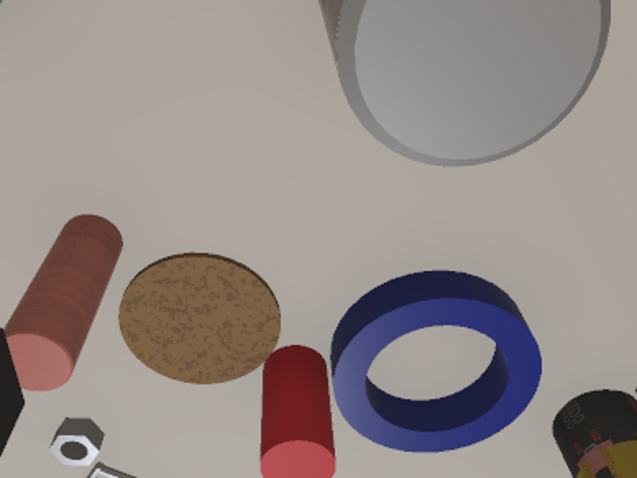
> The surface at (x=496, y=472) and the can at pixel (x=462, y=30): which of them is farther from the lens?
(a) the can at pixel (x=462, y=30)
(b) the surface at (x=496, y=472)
(b) the surface at (x=496, y=472)
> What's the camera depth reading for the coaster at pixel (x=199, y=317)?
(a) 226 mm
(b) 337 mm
(b) 337 mm
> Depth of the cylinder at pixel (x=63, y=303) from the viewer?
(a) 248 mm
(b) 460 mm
(a) 248 mm
